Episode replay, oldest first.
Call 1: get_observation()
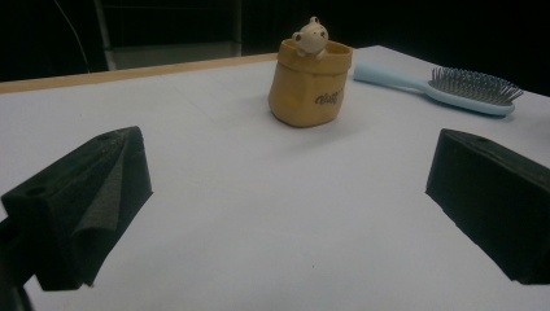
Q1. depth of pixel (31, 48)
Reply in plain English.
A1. That's 1198 mm.

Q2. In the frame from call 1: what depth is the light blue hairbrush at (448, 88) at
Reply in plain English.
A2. I'd estimate 397 mm.

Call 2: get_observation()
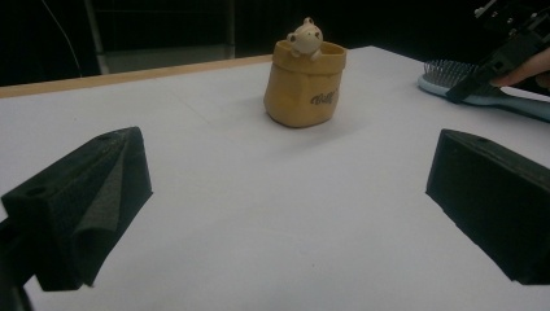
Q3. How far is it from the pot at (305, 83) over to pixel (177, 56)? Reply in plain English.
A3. It's about 1645 mm.

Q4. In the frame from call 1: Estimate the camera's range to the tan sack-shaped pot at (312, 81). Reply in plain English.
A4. Around 275 mm.

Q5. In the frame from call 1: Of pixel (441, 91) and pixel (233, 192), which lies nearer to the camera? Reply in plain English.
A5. Pixel (233, 192) sits closer.

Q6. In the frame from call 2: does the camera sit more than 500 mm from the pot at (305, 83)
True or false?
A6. false

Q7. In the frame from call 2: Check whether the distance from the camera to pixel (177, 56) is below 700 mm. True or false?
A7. false

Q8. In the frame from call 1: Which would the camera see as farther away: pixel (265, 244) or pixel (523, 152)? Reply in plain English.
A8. The more distant is pixel (523, 152).

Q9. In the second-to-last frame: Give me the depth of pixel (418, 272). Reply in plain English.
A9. Close to 168 mm.

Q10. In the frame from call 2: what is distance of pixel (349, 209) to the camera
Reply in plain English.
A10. About 208 mm.

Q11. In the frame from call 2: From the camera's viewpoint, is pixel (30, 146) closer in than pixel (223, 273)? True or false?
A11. false

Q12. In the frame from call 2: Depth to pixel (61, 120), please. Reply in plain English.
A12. Looks like 277 mm.

